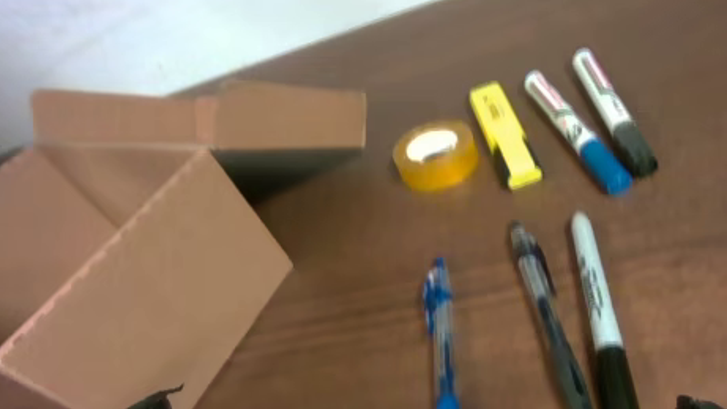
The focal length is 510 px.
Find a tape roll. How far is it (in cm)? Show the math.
Pixel: (434, 153)
Edge pixels: (398, 168), (473, 143)
Span in the image = √((473 − 398)² + (168 − 143)²) = 79 px
True span ≈ 5.4 cm
Depth = focal length × true span / span in the image = 510 × 5.4 / 79 = 34.9 cm
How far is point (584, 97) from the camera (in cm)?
36.8
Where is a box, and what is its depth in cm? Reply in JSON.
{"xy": [112, 264], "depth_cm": 23.5}
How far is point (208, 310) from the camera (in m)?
0.286
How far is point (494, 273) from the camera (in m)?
0.285
